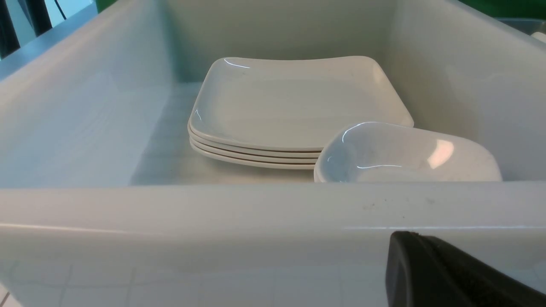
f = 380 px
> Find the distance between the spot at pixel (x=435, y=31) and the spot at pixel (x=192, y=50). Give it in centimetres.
34.0 cm
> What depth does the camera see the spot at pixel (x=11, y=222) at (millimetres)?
127 mm
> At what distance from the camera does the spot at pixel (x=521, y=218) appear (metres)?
0.136 m
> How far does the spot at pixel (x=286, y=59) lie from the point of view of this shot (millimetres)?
593 mm
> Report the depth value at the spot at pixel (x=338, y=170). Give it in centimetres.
28.9 cm
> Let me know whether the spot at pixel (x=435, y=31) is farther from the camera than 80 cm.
no
